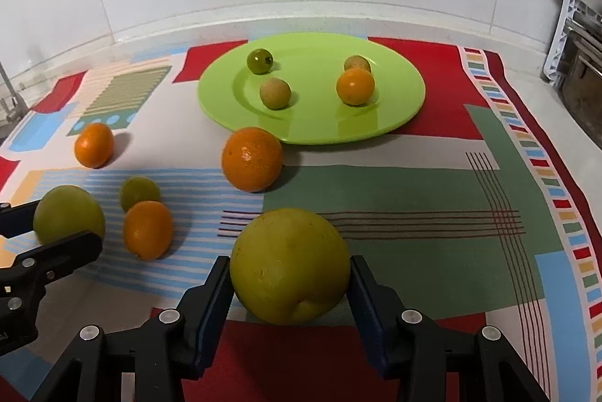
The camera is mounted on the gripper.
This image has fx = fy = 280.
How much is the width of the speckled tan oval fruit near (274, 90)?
2.7 cm.
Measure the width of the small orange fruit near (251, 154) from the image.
3.8 cm.
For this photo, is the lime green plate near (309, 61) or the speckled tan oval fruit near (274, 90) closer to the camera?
The speckled tan oval fruit.
